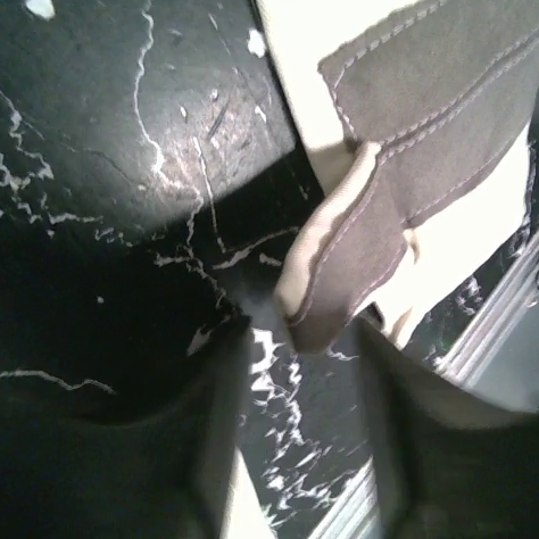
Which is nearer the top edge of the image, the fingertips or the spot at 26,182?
the spot at 26,182
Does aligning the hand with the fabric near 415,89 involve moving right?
yep
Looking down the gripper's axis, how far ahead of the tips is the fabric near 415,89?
52 mm
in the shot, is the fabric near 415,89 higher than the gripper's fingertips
yep
